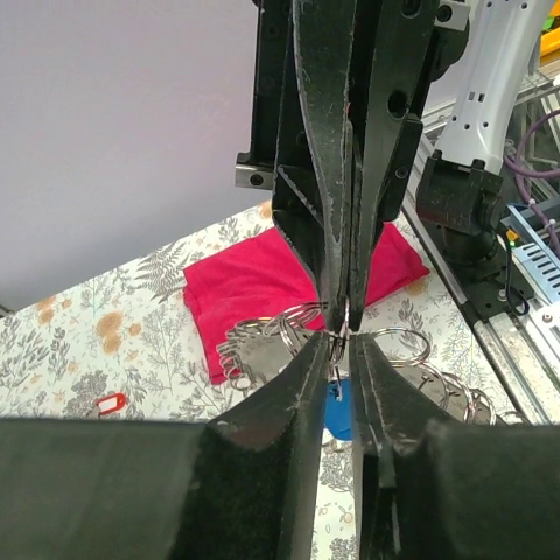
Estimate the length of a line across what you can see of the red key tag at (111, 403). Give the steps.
True size ≈ 4.0 cm
Endpoints: (98, 408), (125, 398)
Size in pixels = √((125 - 98)² + (408 - 398)²) = 29 px
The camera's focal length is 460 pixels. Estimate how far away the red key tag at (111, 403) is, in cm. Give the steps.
Distance from the camera = focal length · true size / size in pixels = 460 · 4.0 / 29 = 63.4 cm
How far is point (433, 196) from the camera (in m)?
0.481
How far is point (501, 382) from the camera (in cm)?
48.8
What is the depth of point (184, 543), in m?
0.033
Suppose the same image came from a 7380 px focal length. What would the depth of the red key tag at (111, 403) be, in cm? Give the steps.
Distance from the camera = focal length · true size / size in pixels = 7380 · 4.0 / 29 = 1017.9 cm
